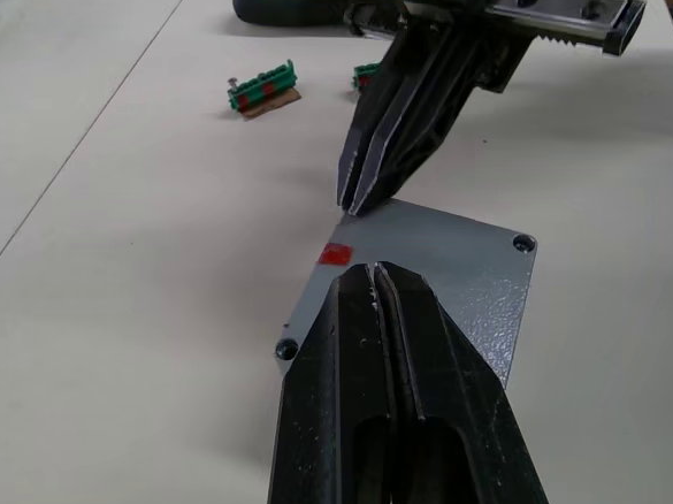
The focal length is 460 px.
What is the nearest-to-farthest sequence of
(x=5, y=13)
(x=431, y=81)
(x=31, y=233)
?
1. (x=431, y=81)
2. (x=31, y=233)
3. (x=5, y=13)

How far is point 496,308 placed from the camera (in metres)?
0.144

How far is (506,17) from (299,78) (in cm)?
19.6

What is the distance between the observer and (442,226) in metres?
0.156

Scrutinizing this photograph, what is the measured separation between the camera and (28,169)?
29.1 centimetres

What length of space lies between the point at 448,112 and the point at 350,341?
12.9 centimetres

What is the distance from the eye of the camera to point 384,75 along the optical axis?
16.7cm

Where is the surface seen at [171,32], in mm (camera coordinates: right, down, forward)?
(-140, -186, 373)

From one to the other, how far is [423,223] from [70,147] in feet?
0.861

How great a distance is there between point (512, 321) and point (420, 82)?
88 millimetres

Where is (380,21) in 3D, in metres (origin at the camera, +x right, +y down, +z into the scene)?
(0.019, -0.101, 0.196)

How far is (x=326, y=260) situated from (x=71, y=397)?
14.1 centimetres

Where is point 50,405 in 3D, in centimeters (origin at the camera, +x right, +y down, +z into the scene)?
(-12.9, 6.9, 20.0)

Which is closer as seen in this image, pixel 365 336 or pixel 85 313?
pixel 365 336

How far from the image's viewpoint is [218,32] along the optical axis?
36.6 cm

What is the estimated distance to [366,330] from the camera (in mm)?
69

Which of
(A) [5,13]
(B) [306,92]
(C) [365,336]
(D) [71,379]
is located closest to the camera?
(C) [365,336]

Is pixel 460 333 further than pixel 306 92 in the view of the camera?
No

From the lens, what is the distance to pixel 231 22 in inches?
14.69

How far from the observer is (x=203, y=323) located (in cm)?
21.7

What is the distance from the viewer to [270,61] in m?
0.337

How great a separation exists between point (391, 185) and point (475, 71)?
5.5cm

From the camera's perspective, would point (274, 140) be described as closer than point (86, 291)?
No
